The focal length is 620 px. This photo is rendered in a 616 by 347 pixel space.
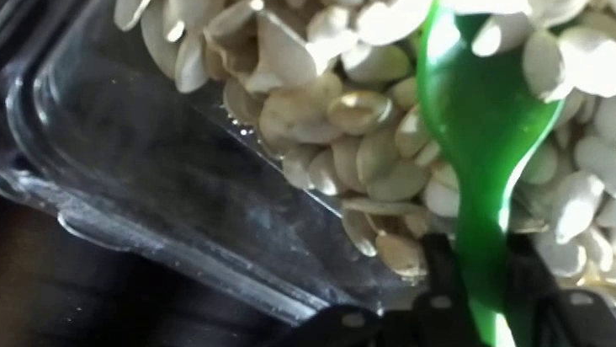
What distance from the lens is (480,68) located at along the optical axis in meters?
0.126

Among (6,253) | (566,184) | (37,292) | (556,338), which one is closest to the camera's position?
(556,338)

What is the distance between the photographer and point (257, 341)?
1.049ft

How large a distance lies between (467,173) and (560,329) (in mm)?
40

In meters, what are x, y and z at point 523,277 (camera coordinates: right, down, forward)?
(0.050, 0.024, 0.140)

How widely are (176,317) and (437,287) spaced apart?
19.6 cm

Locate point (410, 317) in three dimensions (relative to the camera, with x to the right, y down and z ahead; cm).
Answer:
(2.2, 3.0, 12.8)

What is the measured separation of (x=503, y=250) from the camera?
0.148 m

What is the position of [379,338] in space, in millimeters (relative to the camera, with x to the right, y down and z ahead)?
(14, 32, 116)

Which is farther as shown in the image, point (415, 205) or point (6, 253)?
point (6, 253)

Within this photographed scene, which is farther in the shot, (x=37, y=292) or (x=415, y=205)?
(x=37, y=292)

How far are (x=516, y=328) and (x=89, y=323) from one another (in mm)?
231

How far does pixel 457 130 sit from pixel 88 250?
0.182 m

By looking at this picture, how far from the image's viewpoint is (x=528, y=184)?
0.496 ft

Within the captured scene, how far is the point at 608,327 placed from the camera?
11.1cm

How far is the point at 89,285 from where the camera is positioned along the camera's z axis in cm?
28.2

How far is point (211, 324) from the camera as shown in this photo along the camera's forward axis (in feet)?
1.006

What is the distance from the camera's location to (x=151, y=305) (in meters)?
0.294

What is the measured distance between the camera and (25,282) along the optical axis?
0.282 metres

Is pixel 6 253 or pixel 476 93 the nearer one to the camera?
pixel 476 93

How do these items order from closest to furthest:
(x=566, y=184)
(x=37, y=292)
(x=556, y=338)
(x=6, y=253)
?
(x=556, y=338) → (x=566, y=184) → (x=6, y=253) → (x=37, y=292)

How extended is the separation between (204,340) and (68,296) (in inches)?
2.75
